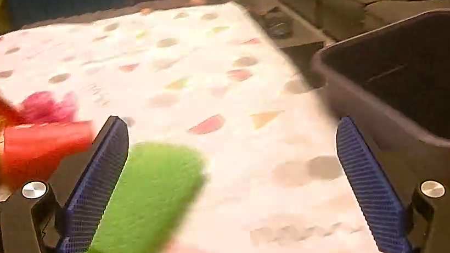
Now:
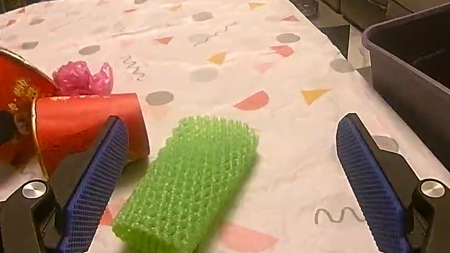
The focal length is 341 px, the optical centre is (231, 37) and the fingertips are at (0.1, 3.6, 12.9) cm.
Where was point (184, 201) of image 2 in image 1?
[129, 219]
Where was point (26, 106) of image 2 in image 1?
out of view
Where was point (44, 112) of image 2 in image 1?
[9, 139]
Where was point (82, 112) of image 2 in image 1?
[43, 139]
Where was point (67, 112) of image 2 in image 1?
[30, 139]
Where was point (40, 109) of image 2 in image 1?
[6, 136]
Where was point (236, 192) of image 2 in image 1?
[180, 211]
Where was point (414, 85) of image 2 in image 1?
[362, 105]
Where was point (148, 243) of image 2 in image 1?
out of view
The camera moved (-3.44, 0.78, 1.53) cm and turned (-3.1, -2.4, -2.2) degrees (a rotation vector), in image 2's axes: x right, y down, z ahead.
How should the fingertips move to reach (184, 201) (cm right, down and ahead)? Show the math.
Same point in image 1: (129, 219)
Lens distortion: too large to triangulate
Estimated depth ≈ 18.2 cm
Right of the camera ≈ -2.7 cm
Down from the camera ≈ 9.6 cm
Offset = (right, down, depth) - fingertips = (-2.7, 9.6, 18.2) - (0.1, 3.6, 12.9) = (-2.8, 6.0, 5.3) cm
Between the fingers? no
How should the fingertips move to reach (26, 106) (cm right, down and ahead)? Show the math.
Same point in image 1: out of view, so can't triangulate
Estimated depth ≈ 24.2 cm
Right of the camera ≈ -17.0 cm
Down from the camera ≈ 5.8 cm
Offset = (right, down, depth) - fingertips = (-17.0, 5.8, 24.2) - (0.1, 3.6, 12.9) = (-17.1, 2.2, 11.3) cm
Between the fingers? no
